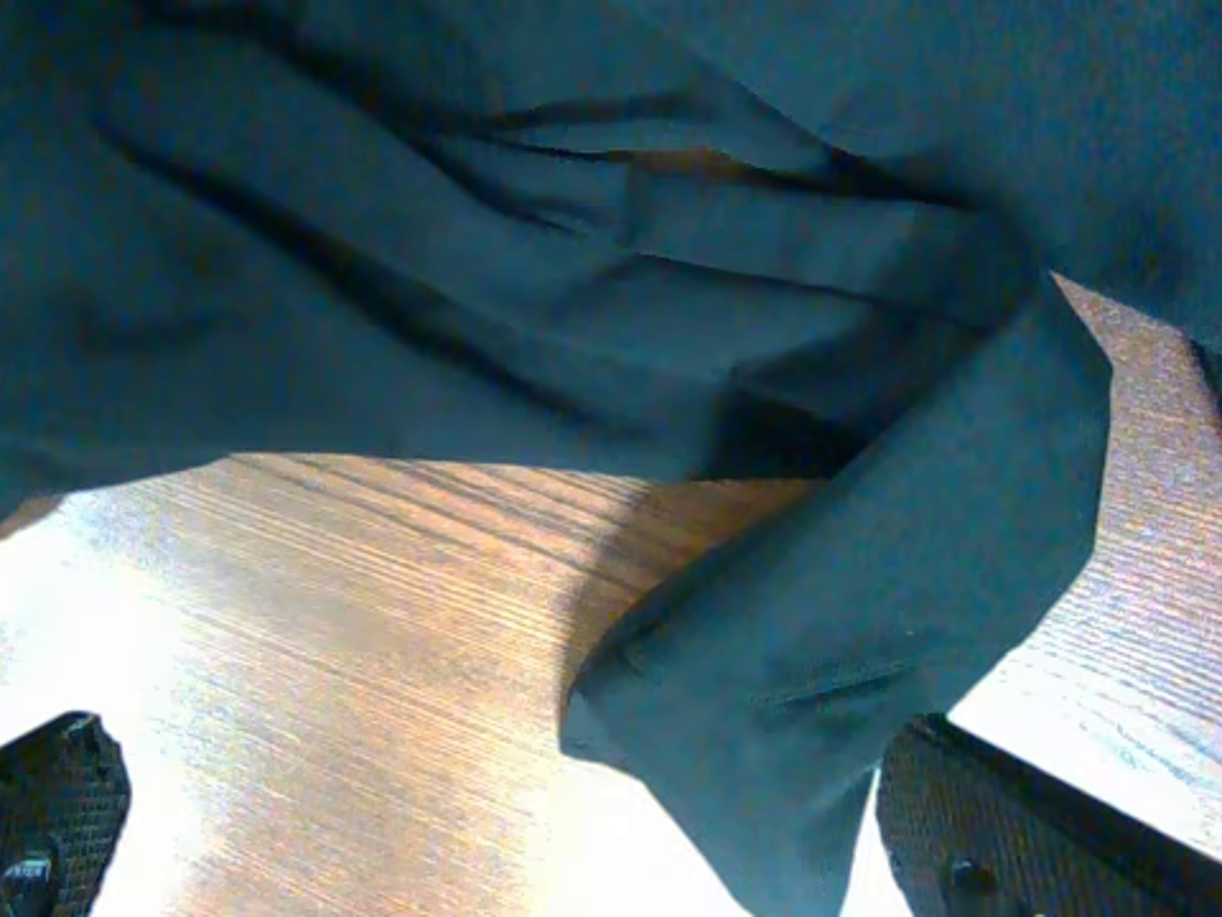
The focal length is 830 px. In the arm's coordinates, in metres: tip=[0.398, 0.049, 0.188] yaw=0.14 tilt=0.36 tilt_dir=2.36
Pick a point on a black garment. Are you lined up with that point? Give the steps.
Black garment: pixel (169, 233)
Spot straight below the gripper: (628, 480)
Offset right in the image ≈ -0.167 m
Offset up in the image ≈ 0.085 m
Image right, in the arm's axes = (cos(yaw), sin(yaw)) = (cos(0.14), sin(0.14)) = (0.990, 0.140)
Image up, in the arm's axes = (-sin(yaw), cos(yaw)) = (-0.140, 0.990)
Move = offset right * image right + offset up * image up = -0.167 * (0.990, 0.140) + 0.085 * (-0.140, 0.990) = (-0.177, 0.061) m
Goal = tip + move = (0.398, 0.049) + (-0.177, 0.061) = (0.221, 0.110) m
Distance to move = sqrt((-0.177)^2 + 0.061^2) = 0.187 m
Lined up (within 0.02 m)? 0.187 >= 0.02, so no
